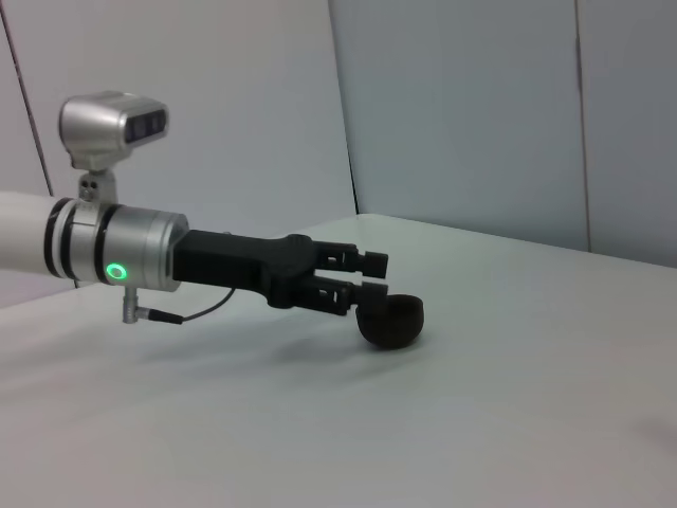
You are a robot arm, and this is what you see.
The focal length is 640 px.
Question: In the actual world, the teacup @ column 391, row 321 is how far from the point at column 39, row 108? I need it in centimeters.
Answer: 51.2 centimetres.

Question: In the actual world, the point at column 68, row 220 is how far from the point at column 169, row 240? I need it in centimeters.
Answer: 6.8 centimetres.

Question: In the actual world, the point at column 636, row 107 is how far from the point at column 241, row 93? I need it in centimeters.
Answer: 49.0 centimetres.

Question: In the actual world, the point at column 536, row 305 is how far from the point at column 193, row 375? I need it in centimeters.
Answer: 27.7 centimetres.

